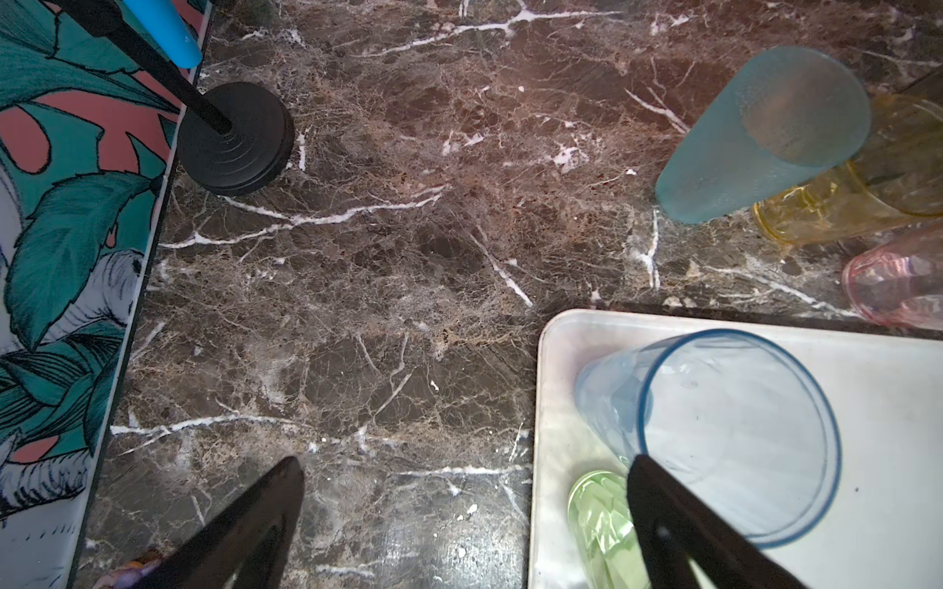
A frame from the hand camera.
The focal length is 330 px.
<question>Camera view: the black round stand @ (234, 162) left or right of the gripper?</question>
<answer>Left, judging by the image.</answer>
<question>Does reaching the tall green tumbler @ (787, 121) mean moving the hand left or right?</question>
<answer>It's right for the tall green tumbler @ (787, 121).</answer>
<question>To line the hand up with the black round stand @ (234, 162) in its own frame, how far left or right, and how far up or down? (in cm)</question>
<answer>Move the gripper 22.1 cm left and 4.3 cm up.</answer>
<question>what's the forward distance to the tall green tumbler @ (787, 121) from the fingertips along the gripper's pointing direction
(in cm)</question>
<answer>15.6 cm or so.</answer>
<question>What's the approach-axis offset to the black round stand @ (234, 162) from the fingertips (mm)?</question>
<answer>273 mm ahead.</answer>
